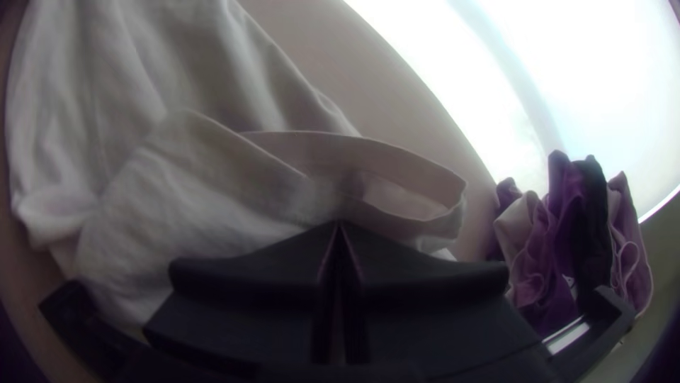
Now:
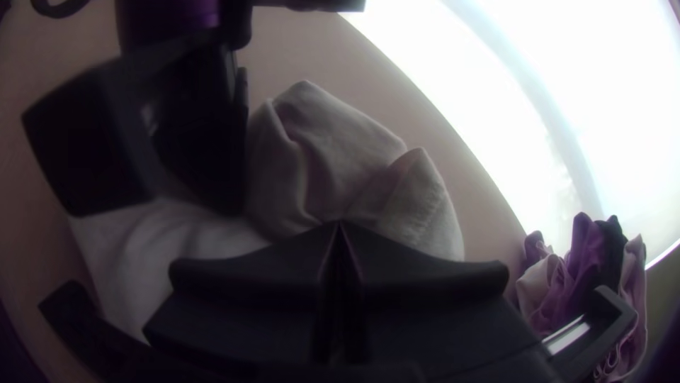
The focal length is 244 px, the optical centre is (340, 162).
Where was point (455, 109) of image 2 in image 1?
[416, 58]
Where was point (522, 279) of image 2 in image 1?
[500, 218]
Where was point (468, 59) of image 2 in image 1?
[429, 11]
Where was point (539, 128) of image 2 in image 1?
[503, 80]
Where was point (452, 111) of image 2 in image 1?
[412, 58]
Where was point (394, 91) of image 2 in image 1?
[352, 28]
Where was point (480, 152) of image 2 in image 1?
[443, 98]
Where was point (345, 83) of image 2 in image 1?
[301, 12]
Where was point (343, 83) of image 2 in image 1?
[299, 12]
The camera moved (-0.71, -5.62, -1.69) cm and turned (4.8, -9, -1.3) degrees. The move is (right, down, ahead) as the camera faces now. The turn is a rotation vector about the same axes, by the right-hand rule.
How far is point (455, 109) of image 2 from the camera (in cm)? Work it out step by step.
In image 1: (416, 58)
Lens distortion: too large to triangulate
Estimated depth ≈ 41.0 cm
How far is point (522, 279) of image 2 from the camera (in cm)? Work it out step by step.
In image 1: (500, 218)
Lens distortion: too large to triangulate
Estimated depth ≈ 21.4 cm
